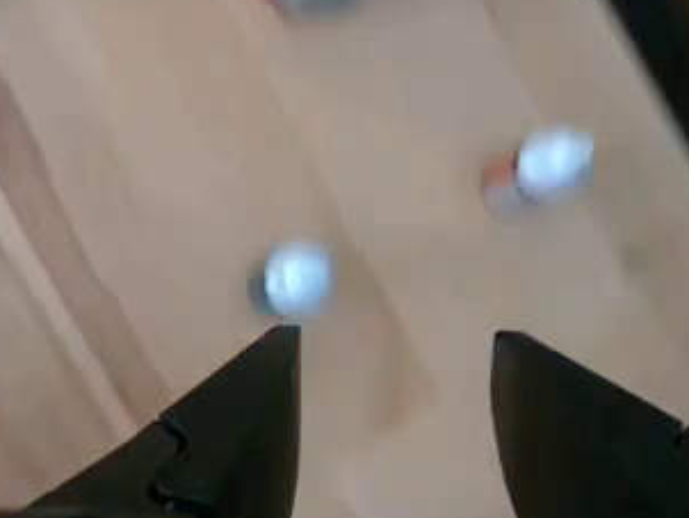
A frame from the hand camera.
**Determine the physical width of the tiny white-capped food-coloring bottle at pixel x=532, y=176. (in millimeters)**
22mm

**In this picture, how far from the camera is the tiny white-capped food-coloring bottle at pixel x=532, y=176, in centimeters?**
23.3cm

